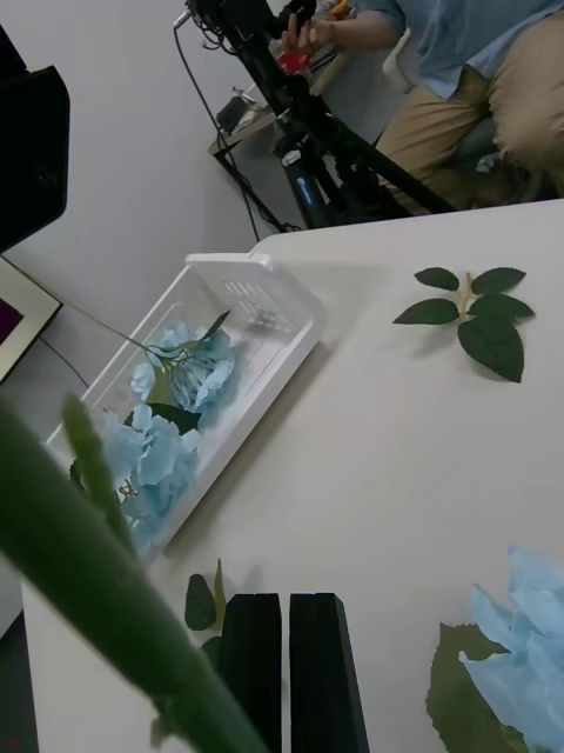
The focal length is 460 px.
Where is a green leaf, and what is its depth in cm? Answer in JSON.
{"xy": [499, 346], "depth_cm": 36.9}
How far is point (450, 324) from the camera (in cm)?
43.1
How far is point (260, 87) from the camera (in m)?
0.847
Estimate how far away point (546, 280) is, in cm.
38.8
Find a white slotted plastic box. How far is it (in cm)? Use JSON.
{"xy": [273, 322], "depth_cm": 62.3}
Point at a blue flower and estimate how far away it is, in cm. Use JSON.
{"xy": [528, 688], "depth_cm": 14.7}
